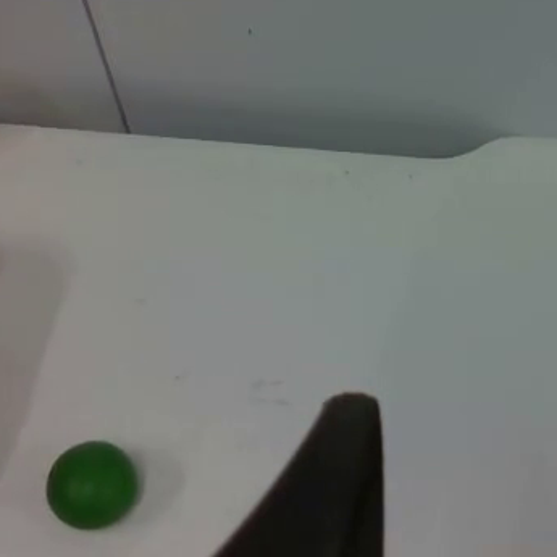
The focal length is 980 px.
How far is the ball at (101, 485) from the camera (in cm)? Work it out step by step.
Actual size ≈ 4.7 cm
Opposite edges: (47, 485), (142, 485)
Size in pixels = 142 - 47 = 95 px
Depth = focal length · actual size / size in pixels = 980 · 4.7 / 95 = 48.5 cm
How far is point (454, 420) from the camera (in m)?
0.563
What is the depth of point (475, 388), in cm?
57.7
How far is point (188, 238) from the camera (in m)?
0.659
